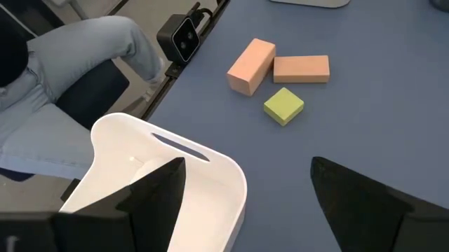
Moving your eyes downward from the top of the picture, which do you hit first: the orange blocks or the yellow-green cube @ column 283, row 106?
Options: the yellow-green cube | the orange blocks
the orange blocks
During a right-to-left gripper sweep in the camera's view, is the orange blocks reached after or before the gripper's present spot?
Options: before | after
before
